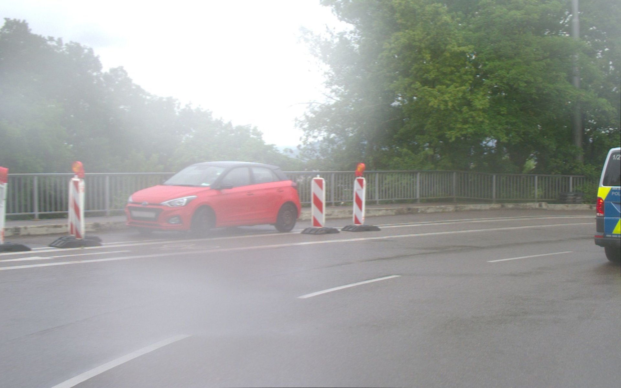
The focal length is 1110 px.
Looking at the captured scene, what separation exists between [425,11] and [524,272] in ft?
64.6

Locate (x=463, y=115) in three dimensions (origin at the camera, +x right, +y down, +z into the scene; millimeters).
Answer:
(4925, -2364, 35330)

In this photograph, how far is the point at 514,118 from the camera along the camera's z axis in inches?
1371

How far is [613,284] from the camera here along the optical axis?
15.0 m

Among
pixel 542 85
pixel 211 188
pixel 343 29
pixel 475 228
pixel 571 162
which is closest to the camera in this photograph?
pixel 211 188

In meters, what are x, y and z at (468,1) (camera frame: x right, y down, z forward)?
(5.62, -6.56, 38.87)

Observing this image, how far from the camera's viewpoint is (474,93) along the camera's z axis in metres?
34.7

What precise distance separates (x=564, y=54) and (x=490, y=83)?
3.75 metres

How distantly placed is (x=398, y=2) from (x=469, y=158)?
663 cm

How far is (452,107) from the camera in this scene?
111 feet

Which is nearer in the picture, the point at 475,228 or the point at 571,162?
the point at 475,228

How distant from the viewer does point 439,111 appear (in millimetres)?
34323

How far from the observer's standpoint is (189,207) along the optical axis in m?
21.2

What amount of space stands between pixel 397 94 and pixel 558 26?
6.99 metres

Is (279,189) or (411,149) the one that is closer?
(279,189)

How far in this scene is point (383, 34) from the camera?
1550 inches

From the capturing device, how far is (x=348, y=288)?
13581 mm

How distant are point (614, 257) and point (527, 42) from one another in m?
19.0

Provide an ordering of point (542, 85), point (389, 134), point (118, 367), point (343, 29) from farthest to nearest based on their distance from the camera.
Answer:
point (343, 29)
point (389, 134)
point (542, 85)
point (118, 367)

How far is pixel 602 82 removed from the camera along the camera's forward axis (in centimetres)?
3917

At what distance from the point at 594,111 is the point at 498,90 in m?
4.79

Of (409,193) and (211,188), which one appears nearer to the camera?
(211,188)

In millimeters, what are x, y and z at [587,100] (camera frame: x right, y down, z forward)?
(8868, -2847, 35237)
